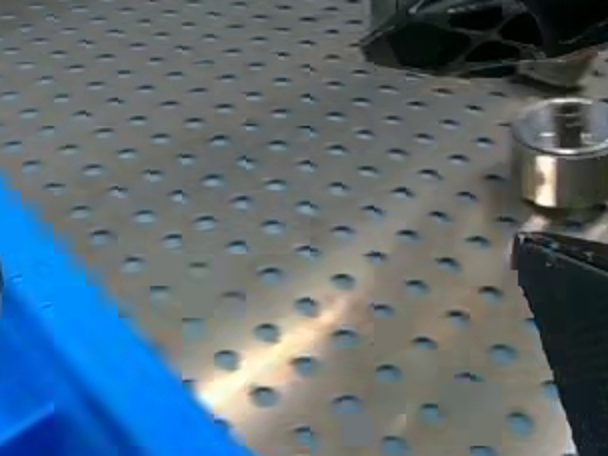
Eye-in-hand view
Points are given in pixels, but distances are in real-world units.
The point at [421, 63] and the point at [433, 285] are 8.6cm apart.
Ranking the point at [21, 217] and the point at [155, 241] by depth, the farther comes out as the point at [155, 241].
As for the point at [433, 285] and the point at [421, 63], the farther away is the point at [433, 285].
